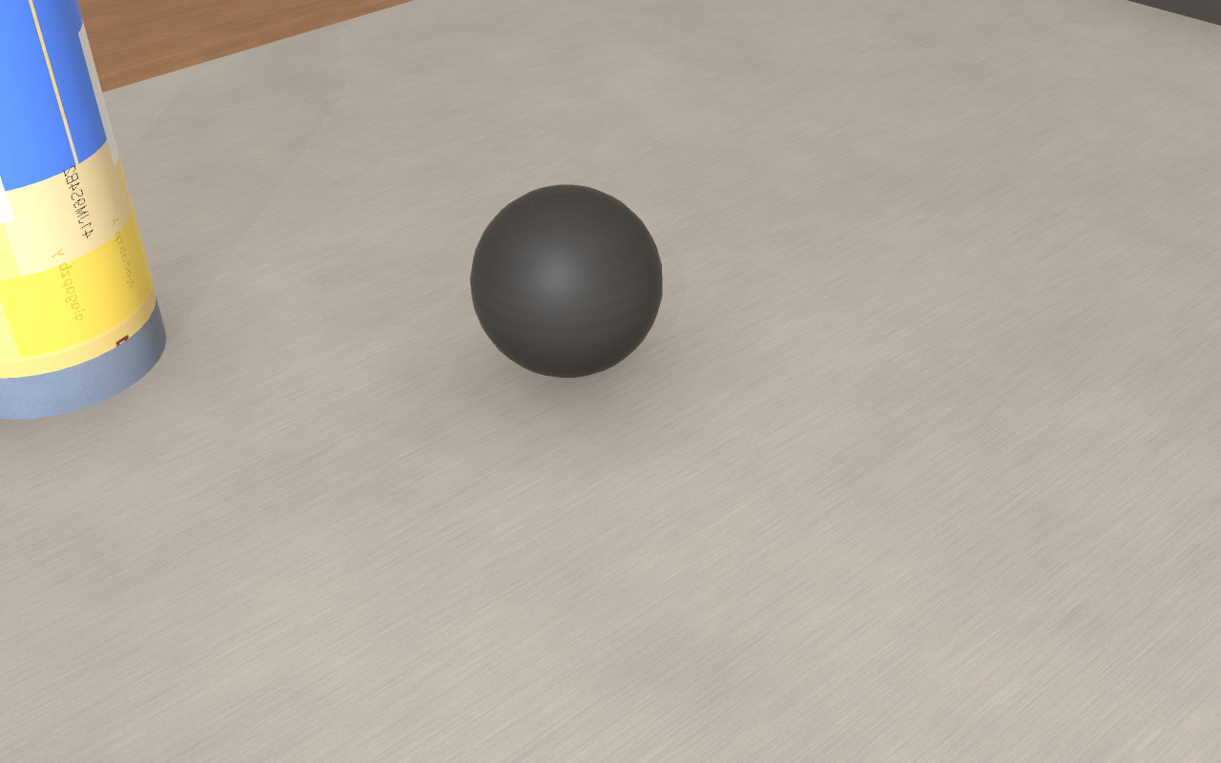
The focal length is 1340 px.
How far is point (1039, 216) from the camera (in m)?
0.478
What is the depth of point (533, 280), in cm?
36.9
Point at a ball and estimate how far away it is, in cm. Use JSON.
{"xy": [567, 280], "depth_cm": 36.8}
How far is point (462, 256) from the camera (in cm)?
46.8
